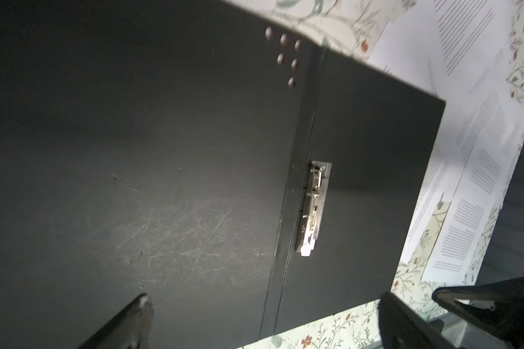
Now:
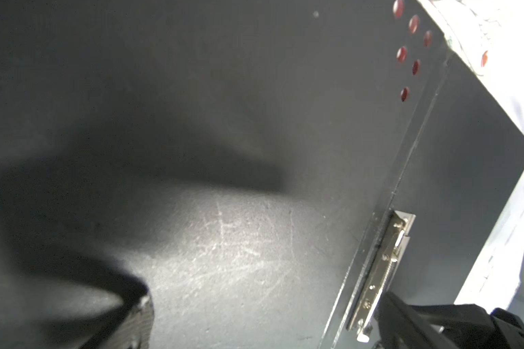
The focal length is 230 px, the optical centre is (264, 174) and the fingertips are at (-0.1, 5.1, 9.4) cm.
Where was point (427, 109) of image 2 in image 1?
[317, 89]
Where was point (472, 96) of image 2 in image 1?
[355, 74]
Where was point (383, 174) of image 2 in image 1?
[290, 138]
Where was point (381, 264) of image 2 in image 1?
[307, 199]
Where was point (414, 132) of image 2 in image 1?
[310, 107]
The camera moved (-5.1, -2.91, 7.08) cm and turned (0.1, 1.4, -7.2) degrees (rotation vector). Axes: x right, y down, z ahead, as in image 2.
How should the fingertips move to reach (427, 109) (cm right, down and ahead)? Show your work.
Match in image 1: (317, 89)
Lens distortion: small
Corrected for the turn = (317, 89) rotated by (-0.1, -1.4, 7.2) degrees = (321, 97)
Parallax in x = 321 − 427 = -106 px
Pixels from centre = 321 − 264 = 57 px
Depth = (focal length × move right − pixels from centre × move ahead) / parallax = (230 × (-5.1) − 57 × 7.08) / (-106) = (-1173 − 403.56) / (-106) = -1576.56 / (-106) = 14.9 cm
Right of the camera ≈ 10.6 cm
Down from the camera ≈ -4.0 cm
Offset = (right, down, depth) − fingertips = (10.6, -4.0, 14.9) − (-0.1, 5.1, 9.4) = (10.7, -9.1, 5.5) cm
If I closed now, would that point be between the fingertips? no
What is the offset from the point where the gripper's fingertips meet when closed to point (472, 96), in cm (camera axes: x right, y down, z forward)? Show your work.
Match in image 1: (355, 74)
Lens distortion: small
Corrected for the turn = (355, 74) rotated by (-0.1, -1.4, 7.2) degrees = (360, 87)
Parallax in x = 360 − 472 = -112 px
Pixels from centre = 360 − 264 = 96 px
Depth = (focal length × move right − pixels from centre × move ahead) / parallax = (230 × (-5.1) − 96 × 7.08) / (-112) = (-1173 − 679.68) / (-112) = -1852.68 / (-112) = 16.5 cm
Right of the camera ≈ 14.9 cm
Down from the camera ≈ -5.3 cm
Offset = (right, down, depth) − fingertips = (14.9, -5.3, 16.5) − (-0.1, 5.1, 9.4) = (15.0, -10.4, 7.1) cm
If I closed now, would that point be between the fingertips? no
